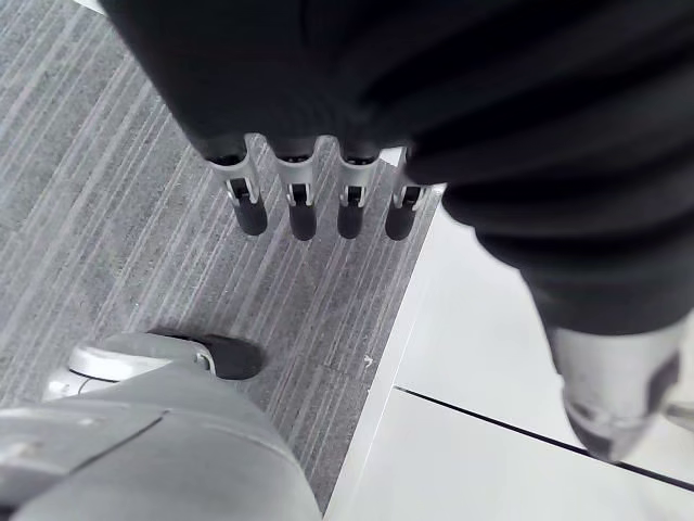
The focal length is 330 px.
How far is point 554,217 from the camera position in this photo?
0.207 ft

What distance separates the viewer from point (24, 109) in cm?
53.3

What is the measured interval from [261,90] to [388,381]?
0.543m

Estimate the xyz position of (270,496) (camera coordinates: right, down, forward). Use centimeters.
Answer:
(-3.2, 8.4, 12.1)

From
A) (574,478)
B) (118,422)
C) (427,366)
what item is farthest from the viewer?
(427,366)

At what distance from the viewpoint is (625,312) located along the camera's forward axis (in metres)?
0.072

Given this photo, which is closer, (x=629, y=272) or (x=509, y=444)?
(x=629, y=272)

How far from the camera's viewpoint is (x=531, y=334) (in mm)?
293

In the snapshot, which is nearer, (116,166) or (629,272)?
(629,272)

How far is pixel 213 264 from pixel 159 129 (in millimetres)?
257

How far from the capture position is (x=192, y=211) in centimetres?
57.8

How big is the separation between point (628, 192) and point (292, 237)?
0.591m

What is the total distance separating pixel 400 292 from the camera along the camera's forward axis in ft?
2.175

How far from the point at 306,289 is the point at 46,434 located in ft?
1.637

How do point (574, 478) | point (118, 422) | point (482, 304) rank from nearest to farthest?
point (118, 422) < point (574, 478) < point (482, 304)

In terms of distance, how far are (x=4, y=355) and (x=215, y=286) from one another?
304mm

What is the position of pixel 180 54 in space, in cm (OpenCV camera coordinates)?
(-3.2, -3.9, 6.1)

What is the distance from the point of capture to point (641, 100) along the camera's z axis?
0.161ft

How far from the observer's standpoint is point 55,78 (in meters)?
0.552

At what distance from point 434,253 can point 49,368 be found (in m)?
0.633

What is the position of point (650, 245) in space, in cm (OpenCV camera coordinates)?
(5.4, -0.4, 6.1)

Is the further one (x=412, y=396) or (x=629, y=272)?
(x=412, y=396)

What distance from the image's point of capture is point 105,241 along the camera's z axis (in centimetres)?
53.5
